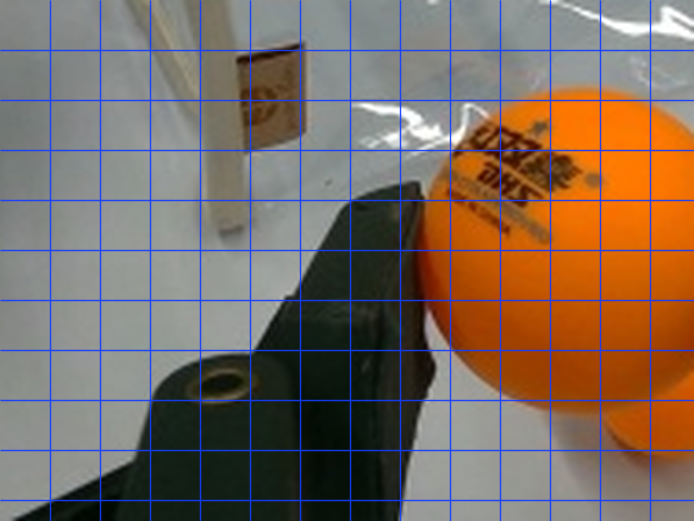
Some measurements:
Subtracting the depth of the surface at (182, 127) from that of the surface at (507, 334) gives -7.6 inches.
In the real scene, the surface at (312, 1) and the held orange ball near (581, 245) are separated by 9.8 inches, point to point.
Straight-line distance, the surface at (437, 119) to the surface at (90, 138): 4.2 inches.
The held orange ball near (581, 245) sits 2.7 inches from the camera.
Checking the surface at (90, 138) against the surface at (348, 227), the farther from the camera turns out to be the surface at (90, 138).
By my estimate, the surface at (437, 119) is 10.3 inches from the camera.
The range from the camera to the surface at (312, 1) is 11.6 inches.
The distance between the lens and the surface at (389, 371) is 2.9 inches.
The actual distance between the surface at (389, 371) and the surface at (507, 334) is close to 0.4 inches.
